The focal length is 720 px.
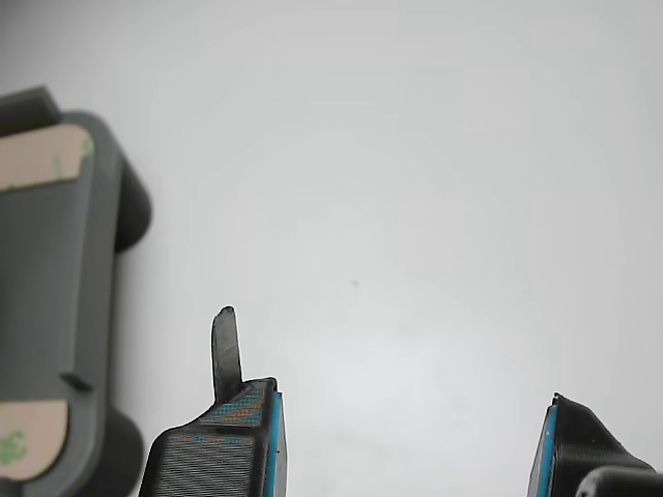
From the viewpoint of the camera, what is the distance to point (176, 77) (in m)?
0.363

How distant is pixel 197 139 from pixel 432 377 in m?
0.163

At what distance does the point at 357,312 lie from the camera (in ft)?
0.986

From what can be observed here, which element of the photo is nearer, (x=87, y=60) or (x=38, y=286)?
(x=38, y=286)

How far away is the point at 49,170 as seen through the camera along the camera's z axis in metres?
0.282

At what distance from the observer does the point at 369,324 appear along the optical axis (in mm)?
298

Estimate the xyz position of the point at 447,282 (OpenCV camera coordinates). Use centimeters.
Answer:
(4.4, 0.7, 30.3)

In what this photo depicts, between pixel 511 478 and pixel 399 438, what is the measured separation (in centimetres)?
4.9

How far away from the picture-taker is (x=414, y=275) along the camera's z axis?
30.5 cm

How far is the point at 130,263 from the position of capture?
1.046 ft

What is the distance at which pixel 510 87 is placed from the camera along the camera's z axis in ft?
1.126

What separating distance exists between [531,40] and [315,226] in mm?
159

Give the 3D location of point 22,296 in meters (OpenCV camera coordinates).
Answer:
(-0.128, 0.013, 0.258)

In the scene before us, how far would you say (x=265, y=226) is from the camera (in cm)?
32.0

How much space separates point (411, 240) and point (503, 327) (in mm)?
56

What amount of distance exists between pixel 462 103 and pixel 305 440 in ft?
0.585

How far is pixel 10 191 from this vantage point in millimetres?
280

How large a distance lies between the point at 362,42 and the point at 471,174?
9.8 centimetres

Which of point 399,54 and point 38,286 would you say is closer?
point 38,286

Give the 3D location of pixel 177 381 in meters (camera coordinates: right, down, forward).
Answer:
(-0.070, 0.050, 0.293)
